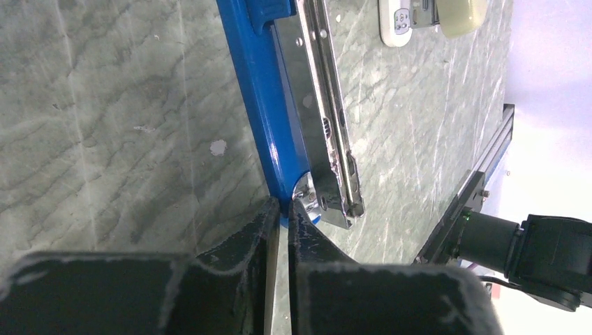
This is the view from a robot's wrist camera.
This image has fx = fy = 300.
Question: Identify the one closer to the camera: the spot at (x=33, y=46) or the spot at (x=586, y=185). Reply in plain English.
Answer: Looks like the spot at (x=33, y=46).

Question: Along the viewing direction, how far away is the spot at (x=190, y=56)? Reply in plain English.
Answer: It's 0.110 meters away.

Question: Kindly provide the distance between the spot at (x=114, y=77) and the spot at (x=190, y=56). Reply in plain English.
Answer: About 0.027 meters apart.

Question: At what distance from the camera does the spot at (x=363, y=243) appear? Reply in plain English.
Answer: I'd say 0.231 meters.

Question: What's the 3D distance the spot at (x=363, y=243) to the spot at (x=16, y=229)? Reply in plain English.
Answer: The distance is about 0.200 meters.

